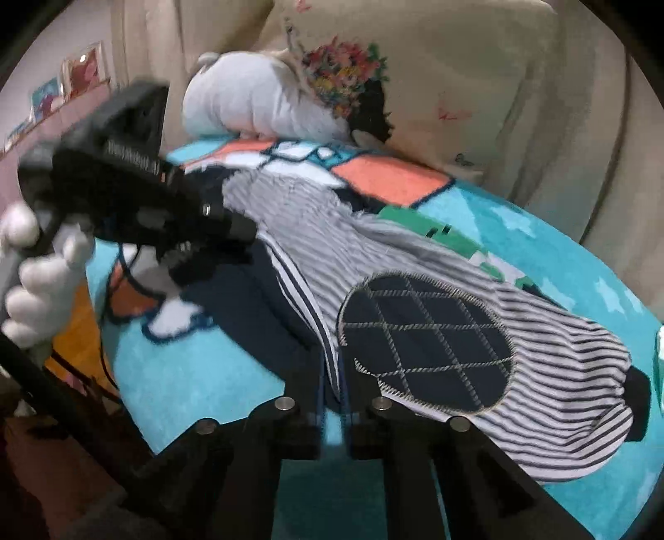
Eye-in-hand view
distance camera the spot at pixel (460, 316)
In m, please.
0.139 metres

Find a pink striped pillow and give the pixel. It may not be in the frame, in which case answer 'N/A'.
N/A

Estimate how far from the lens the spot at pixel (475, 131) is. In m, please.
0.212 metres

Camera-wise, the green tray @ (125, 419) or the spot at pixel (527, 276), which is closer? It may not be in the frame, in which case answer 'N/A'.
N/A

